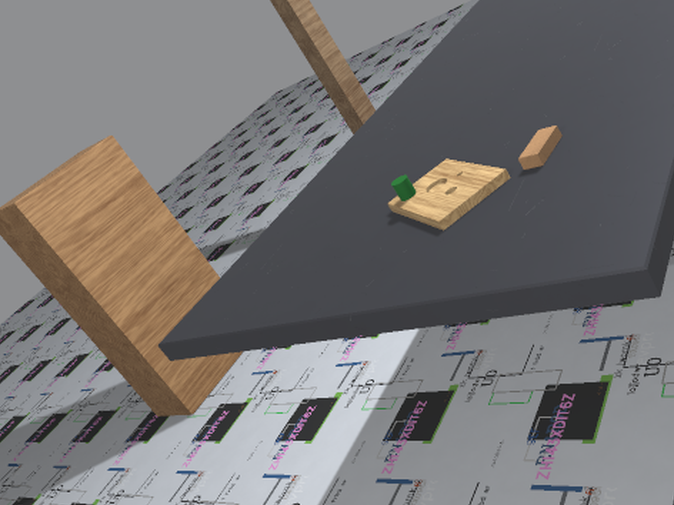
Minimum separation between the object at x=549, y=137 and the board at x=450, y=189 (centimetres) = 1.6 centimeters
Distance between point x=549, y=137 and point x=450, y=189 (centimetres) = 12.2 centimeters
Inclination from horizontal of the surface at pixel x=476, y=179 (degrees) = 0°
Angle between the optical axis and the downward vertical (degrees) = 69°
